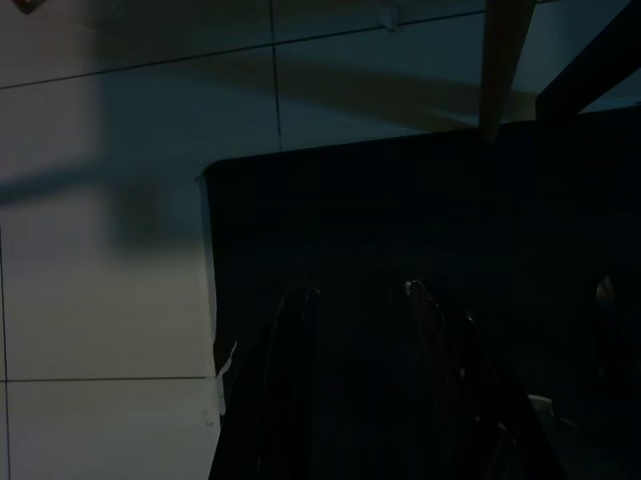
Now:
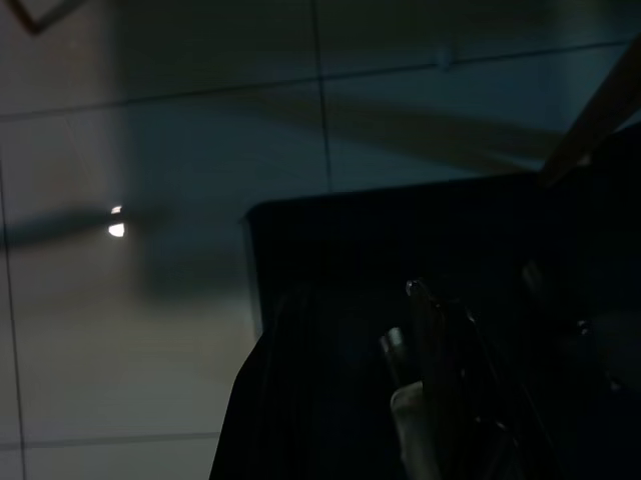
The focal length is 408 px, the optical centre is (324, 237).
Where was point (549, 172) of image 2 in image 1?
[481, 123]
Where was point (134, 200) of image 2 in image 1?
[107, 160]
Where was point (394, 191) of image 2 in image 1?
[339, 148]
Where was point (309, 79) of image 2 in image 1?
[264, 44]
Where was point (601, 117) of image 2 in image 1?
[490, 51]
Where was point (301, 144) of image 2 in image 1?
[255, 105]
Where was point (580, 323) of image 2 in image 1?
[518, 277]
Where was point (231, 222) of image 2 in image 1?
[190, 179]
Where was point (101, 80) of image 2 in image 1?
[83, 52]
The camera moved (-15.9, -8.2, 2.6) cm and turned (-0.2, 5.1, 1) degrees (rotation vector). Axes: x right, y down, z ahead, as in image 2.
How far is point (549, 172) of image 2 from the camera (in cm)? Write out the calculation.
Same point in image 1: (481, 123)
Lens distortion: small
Corrected for the turn = (481, 123) rotated by (0.2, -5.1, -1) degrees = (439, 122)
Disparity in x = 439 - 549 = -110 px
Pixels from centre = 439 - 324 = 115 px
Depth = (focal length * move right - pixels from centre * move ahead) / disparity = (408 * (-15.9) - 115 * 2.6) / (-110) = (-6487.2 - 299) / (-110) = -6786.2 / (-110) = 61.7 cm
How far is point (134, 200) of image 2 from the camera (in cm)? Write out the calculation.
Same point in image 1: (107, 160)
Lens distortion: small
Corrected for the turn = (107, 160) rotated by (0.2, -5.1, -1) degrees = (56, 159)
Disparity in x = 56 - 134 = -78 px
Pixels from centre = 56 - 324 = -268 px
Depth = (focal length * move right - pixels from centre * move ahead) / disparity = (408 * (-15.9) - (-268) * 2.6) / (-78) = (-6487.2 - (-696.8)) / (-78) = -5790.4 / (-78) = 74.2 cm
